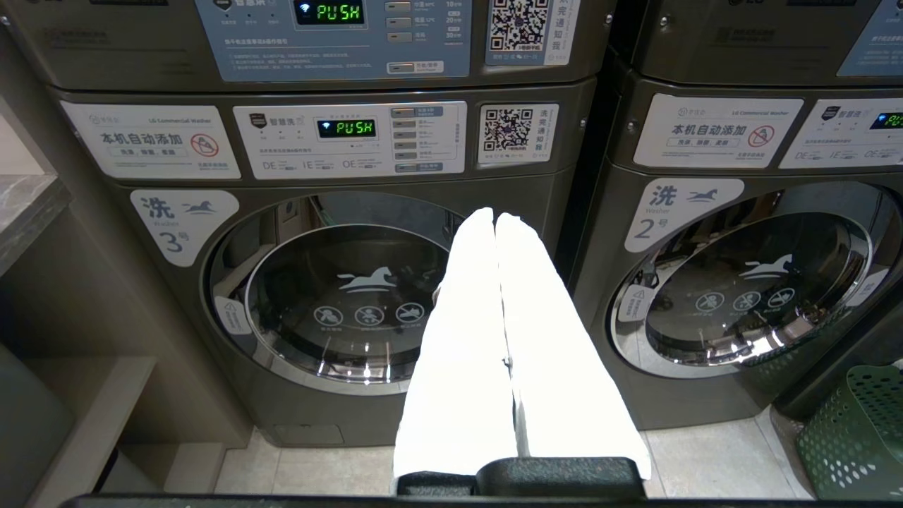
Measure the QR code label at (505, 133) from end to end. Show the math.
Real size ~ 9.9 cm
Edge pixels: (480, 133), (554, 133)
Size in pixels = 554 - 480 = 74 px
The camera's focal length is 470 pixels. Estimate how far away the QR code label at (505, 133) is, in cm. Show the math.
Distance = focal length * real size / size in pixels = 470 * 9.9 / 74 = 62.9 cm
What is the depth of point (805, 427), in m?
1.221
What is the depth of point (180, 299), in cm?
80.2
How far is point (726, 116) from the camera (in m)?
0.603
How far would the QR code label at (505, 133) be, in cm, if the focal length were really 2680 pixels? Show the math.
Distance = focal length * real size / size in pixels = 2680 * 9.9 / 74 = 358.5 cm
